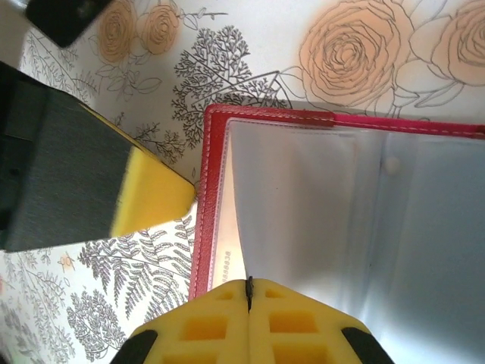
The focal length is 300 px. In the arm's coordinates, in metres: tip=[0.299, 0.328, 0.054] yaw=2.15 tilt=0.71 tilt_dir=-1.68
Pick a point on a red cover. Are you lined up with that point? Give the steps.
Red cover: pixel (217, 114)
Going straight down, the gripper lands at: (295, 265)
Gap right in the image ≈ -0.036 m
Gap up in the image ≈ 0.066 m
Image right, in the arm's axes = (cos(yaw), sin(yaw)) = (cos(2.15), sin(2.15)) = (-0.547, 0.837)
Image up, in the arm's axes = (-sin(yaw), cos(yaw)) = (-0.837, -0.547)
Move = gap right · image right + gap up · image up = -0.036 · (-0.547, 0.837) + 0.066 · (-0.837, -0.547) = (-0.036, -0.066) m
New position = tip + move = (0.299, 0.328) + (-0.036, -0.066) = (0.263, 0.262) m
Length of the move = √((-0.036)² + (-0.066)²) = 0.075 m
Lined up (within 0.02 m)? 0.075 ≥ 0.02, so no
